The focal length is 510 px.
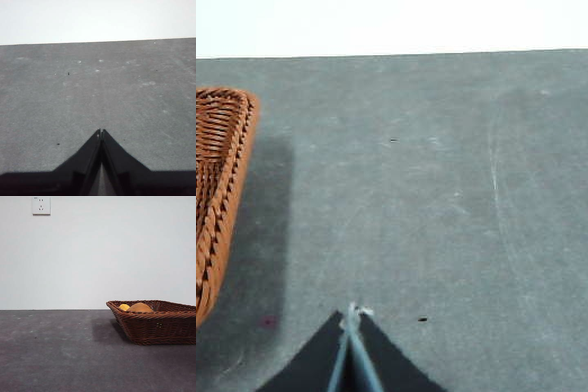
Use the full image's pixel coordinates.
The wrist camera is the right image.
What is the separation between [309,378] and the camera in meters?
0.09

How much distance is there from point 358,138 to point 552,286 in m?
0.25

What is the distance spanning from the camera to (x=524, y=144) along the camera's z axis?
0.49 meters

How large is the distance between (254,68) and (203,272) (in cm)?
49.9

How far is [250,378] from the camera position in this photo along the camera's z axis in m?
0.25

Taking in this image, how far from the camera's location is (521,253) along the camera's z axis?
0.35 metres

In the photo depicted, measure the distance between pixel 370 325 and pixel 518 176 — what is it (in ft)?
1.14

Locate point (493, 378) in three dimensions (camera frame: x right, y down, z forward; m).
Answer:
(0.051, 0.093, 0.260)

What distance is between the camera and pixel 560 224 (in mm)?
381

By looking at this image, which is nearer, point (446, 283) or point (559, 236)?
point (446, 283)

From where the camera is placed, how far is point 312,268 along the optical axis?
0.33 meters

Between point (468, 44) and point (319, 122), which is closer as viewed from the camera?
point (319, 122)

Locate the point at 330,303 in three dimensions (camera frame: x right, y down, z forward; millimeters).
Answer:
(-37, 65, 301)

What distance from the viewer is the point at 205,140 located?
0.42 metres

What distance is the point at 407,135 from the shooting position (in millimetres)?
508

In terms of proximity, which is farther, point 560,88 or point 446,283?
point 560,88

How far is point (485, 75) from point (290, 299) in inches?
17.88
